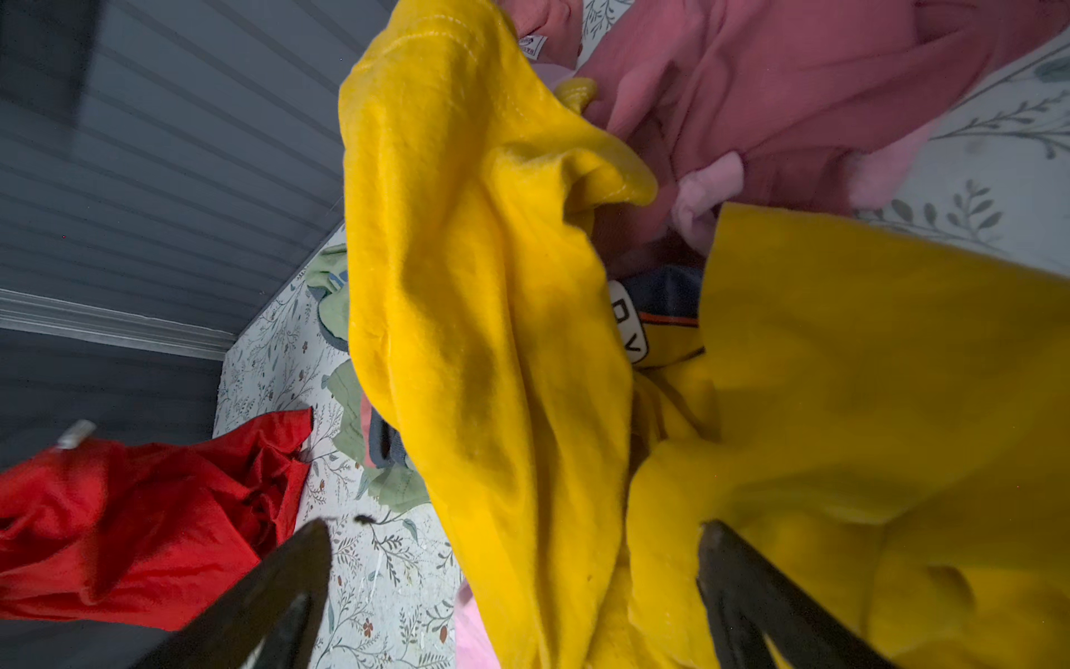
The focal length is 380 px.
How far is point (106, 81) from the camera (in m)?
0.392
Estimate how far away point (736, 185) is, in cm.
16.4
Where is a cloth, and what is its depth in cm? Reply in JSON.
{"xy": [131, 531], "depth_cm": 36.3}
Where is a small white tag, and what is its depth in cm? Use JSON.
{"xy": [630, 319], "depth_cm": 15.0}
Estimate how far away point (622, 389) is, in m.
0.130
